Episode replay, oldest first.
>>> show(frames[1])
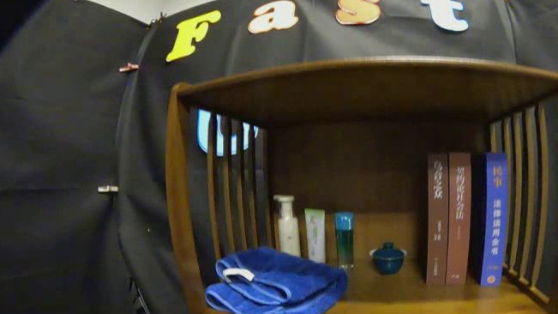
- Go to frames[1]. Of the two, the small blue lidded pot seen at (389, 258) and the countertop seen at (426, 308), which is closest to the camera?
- the countertop
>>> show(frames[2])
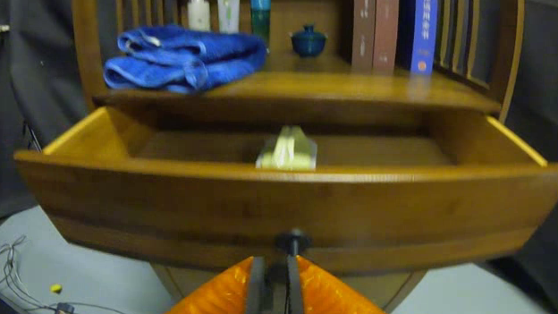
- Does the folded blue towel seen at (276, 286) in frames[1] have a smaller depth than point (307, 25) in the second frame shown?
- yes
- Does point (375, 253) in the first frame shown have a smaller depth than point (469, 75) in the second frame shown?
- no
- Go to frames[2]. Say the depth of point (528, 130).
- roughly 64.8 cm
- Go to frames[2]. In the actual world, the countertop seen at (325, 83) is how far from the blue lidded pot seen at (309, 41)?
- roughly 18.1 cm
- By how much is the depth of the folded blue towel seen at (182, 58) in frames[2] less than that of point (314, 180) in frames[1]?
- 35.0 cm
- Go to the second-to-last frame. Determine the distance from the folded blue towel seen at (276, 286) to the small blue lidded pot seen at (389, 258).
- roughly 24.3 cm
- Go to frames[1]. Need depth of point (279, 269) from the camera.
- roughly 41.8 cm
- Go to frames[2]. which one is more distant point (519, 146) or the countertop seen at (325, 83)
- the countertop seen at (325, 83)
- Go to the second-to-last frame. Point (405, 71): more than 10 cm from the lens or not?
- yes
